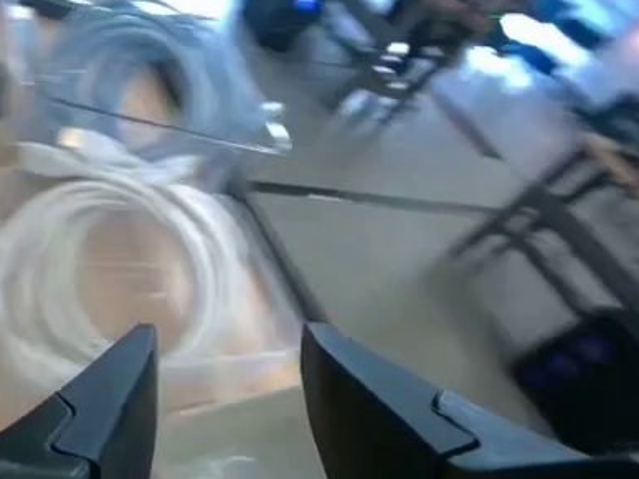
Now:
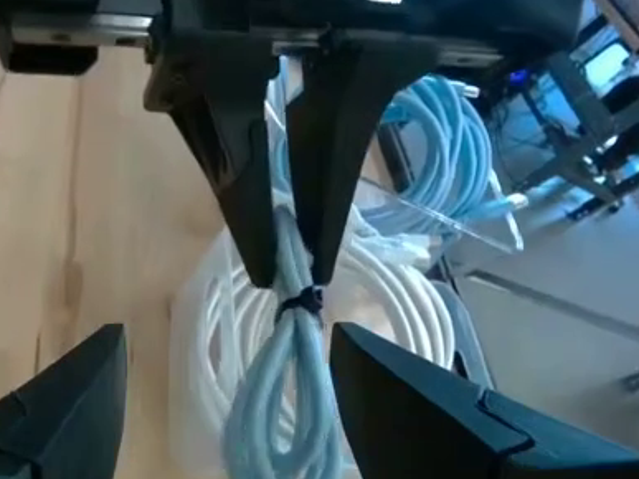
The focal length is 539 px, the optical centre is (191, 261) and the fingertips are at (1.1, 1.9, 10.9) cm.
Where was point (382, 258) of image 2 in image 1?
[147, 182]
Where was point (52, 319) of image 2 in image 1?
out of view
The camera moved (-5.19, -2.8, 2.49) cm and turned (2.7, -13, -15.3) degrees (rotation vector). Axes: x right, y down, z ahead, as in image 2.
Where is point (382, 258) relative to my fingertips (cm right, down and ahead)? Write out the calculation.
Match in image 1: (147, 182)
Lens distortion: small
With the camera's turn undone = (147, 182) rotated by (-2.7, 13, 15.3) degrees = (288, 214)
Disparity in x = 288 - 382 = -94 px
Pixels from centre = 288 - 191 = 97 px
Depth = (focal length * move right - pixels from centre * move ahead) / disparity = (539 * (-5.19) - 97 * 2.49) / (-94) = (-2797.41 - 241.53) / (-94) = -3038.94 / (-94) = 32.3 cm
Right of the camera = (x - centre x) * depth / focal length = (382 - 191) * 32.3 / 539 = 11.4 cm
Down from the camera = (y - centre y) * depth / focal length = (258 - 261) * 32.3 / 539 = -0.2 cm
Offset = (right, down, depth) - fingertips = (11.4, -0.2, 32.3) - (1.1, 1.9, 10.9) = (10.3, -2.1, 21.4) cm
Would the fingertips close on that exact spot? no
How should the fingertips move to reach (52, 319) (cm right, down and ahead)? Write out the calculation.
Match in image 1: out of view, so can't triangulate
Depth by eye ≈ 30.1 cm
Right of the camera = (x - centre x) * depth / focal length = (52 - 191) * 30.1 / 539 = -7.8 cm
Down from the camera = (y - centre y) * depth / focal length = (319 - 261) * 30.1 / 539 = 3.2 cm
Offset = (right, down, depth) - fingertips = (-7.8, 3.2, 30.1) - (1.1, 1.9, 10.9) = (-8.9, 1.3, 19.2) cm
Would the fingertips close on that exact spot? no
